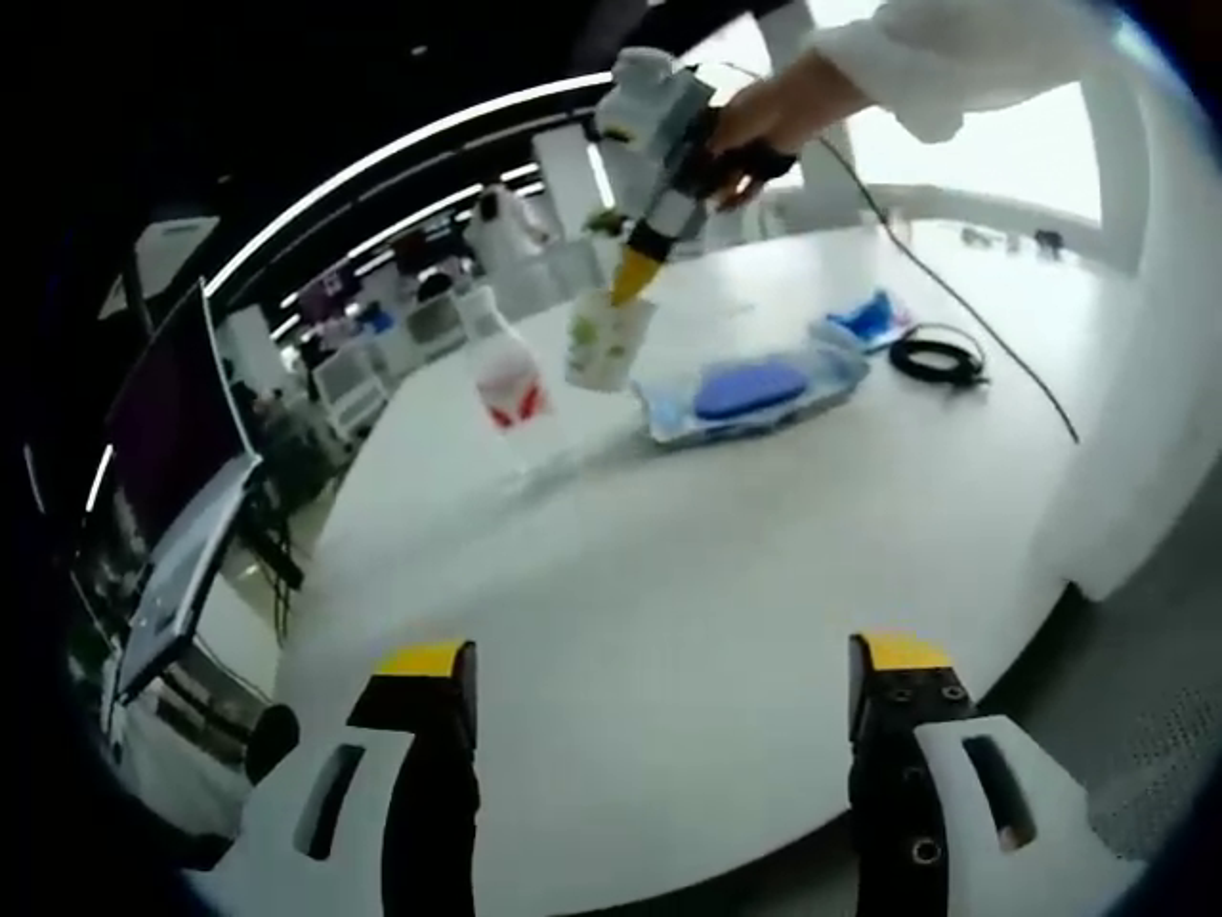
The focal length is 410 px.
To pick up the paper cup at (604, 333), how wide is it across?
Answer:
roughly 5.7cm
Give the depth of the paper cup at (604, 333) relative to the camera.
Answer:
I'd estimate 30.3cm.
